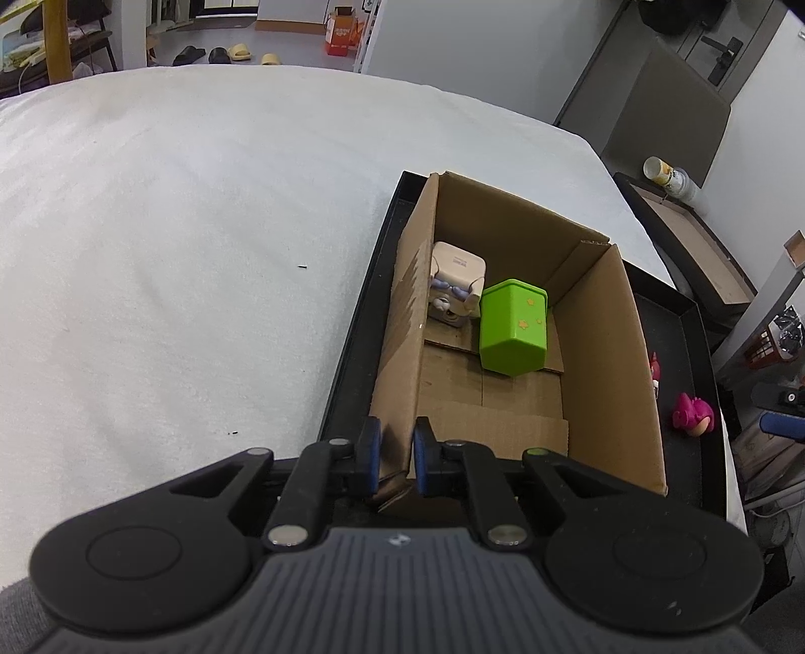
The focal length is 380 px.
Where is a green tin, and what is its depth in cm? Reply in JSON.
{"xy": [512, 327], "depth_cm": 22.8}
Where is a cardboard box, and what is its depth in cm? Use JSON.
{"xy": [604, 322], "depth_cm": 23.2}
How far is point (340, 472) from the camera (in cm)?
9.5
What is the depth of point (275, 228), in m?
0.29
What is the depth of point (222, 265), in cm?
25.8
